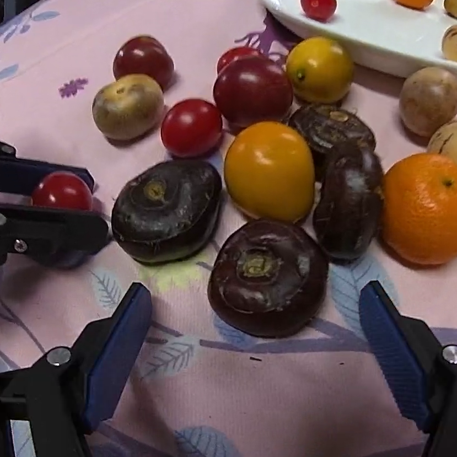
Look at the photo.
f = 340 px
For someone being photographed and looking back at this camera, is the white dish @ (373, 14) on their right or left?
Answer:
left
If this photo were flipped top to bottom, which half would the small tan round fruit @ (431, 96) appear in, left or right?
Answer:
right
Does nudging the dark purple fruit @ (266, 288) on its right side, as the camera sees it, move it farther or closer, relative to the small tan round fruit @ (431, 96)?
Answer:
farther
